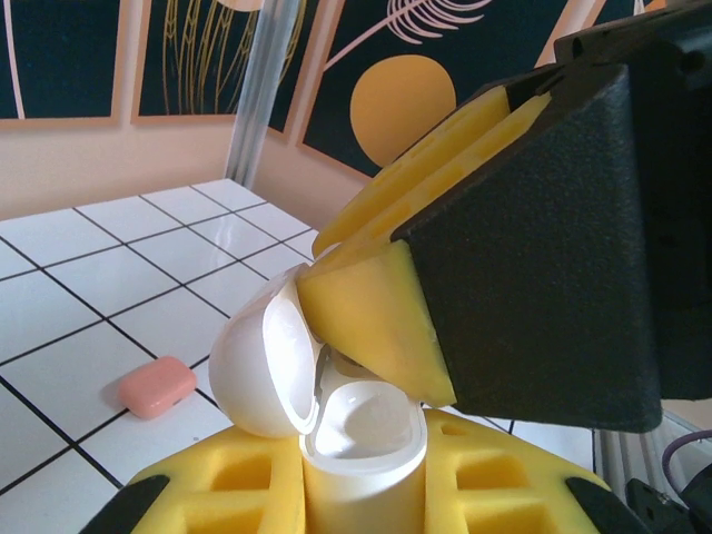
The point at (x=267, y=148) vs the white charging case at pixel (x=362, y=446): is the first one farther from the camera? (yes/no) Yes.
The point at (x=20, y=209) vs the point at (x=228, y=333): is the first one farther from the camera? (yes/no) Yes.
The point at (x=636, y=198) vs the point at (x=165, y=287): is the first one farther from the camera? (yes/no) No.
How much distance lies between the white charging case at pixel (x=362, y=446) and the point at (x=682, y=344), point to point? 57 mm.
